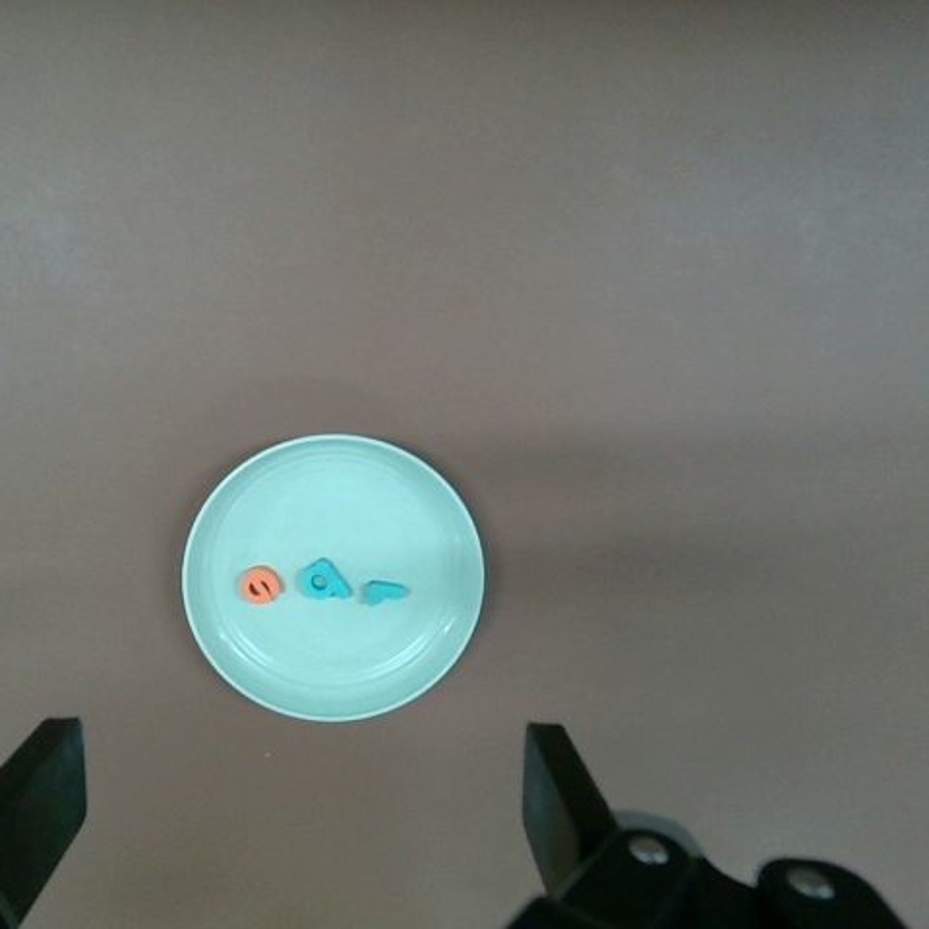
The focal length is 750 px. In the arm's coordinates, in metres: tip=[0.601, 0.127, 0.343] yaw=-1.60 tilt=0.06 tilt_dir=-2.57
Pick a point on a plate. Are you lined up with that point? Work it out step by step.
Plate: at (353, 502)
Where the gripper would land: (322, 473)
Error right in the picture ≈ 0.021 m
Error up in the picture ≈ -0.020 m
Picture right, in the arm's axes = (cos(yaw), sin(yaw)) = (cos(-1.60), sin(-1.60)) = (-0.029, -1.000)
Picture up, in the arm's axes = (-sin(yaw), cos(yaw)) = (1.000, -0.029)
Move = error right × picture right + error up × picture up = 0.021 × (-0.029, -1.000) + (-0.020) × (1.000, -0.029) = (-0.021, -0.020) m
Target = tip + move = (0.601, 0.127) + (-0.021, -0.020) = (0.580, 0.107) m
Distance to move = √((-0.021)² + (-0.020)²) = 0.029 m
Lined up (within 0.02 m)? 0.029 ≥ 0.02, so no
